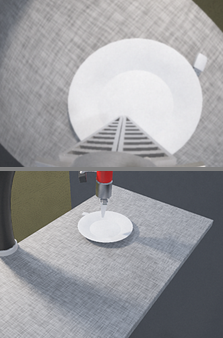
Q: Based on this photo, what's the distance between the plate at [137, 91] and the plug at [199, 63], in mm? No need to be exact. Tell me briefly.
A: Estimated: 112 millimeters.
Q: Please determine how far apart the spot at pixel [45, 95] and the spot at pixel [170, 33] are. In mm, please. No need to be exact. Tell me briefly.
A: 242 millimeters
Q: How much distance separates the camera from the plate at [137, 91], in mm? No need to be exact. Tell me briefly.
A: Approximately 221 millimeters.
Q: How far back from the lens is the plug at [199, 63], in mm? No need to be exact. Tell me briefly.
A: That's 196 millimeters.
